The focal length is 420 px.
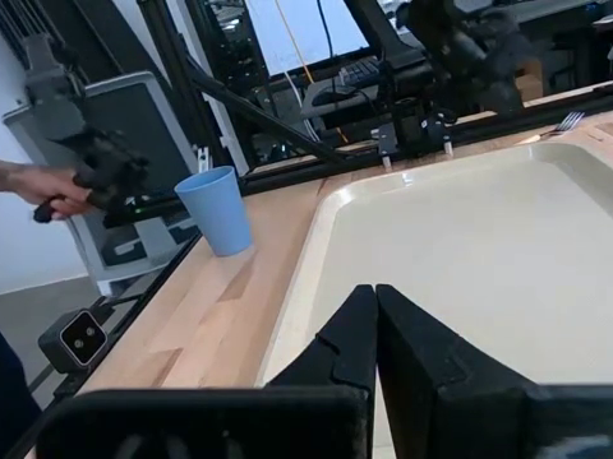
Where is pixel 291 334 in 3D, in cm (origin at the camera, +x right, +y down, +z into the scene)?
(-1.2, 9.3, 36.8)

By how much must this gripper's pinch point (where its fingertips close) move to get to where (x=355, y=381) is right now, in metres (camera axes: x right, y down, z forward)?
(-0.012, 0.003, -0.049)

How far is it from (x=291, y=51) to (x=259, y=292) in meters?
3.165

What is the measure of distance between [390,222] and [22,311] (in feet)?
9.615

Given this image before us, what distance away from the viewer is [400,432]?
3.05 inches

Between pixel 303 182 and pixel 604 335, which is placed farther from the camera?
pixel 303 182

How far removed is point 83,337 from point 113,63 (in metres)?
3.022

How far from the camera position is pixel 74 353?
408mm

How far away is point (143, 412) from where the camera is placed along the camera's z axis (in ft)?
0.118

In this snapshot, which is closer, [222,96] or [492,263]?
[492,263]

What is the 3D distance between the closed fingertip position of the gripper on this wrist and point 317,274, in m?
0.353

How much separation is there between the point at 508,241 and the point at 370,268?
14.4 centimetres

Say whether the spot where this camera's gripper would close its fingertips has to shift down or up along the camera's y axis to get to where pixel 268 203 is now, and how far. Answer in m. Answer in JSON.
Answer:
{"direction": "up", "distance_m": 0.065}

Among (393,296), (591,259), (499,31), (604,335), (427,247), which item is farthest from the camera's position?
(499,31)

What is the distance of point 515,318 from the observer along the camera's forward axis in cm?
31.4

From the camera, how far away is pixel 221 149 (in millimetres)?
792

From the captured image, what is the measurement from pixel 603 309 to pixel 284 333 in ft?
0.833

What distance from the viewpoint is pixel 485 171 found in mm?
562

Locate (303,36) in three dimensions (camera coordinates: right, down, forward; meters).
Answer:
(-0.019, -1.495, 3.203)

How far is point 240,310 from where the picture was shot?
1.495ft

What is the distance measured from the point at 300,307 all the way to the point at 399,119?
0.440 meters

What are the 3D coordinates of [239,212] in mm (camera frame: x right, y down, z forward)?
(-90, -24, 577)

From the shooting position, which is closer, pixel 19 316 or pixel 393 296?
pixel 393 296

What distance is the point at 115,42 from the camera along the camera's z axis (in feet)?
9.866

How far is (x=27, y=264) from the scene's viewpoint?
9.716ft

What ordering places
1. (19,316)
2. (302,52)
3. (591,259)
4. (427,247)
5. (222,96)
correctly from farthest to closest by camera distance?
1. (302,52)
2. (19,316)
3. (222,96)
4. (427,247)
5. (591,259)

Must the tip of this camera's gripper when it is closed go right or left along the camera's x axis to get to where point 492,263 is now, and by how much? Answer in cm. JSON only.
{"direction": "right", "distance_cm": 15.9}
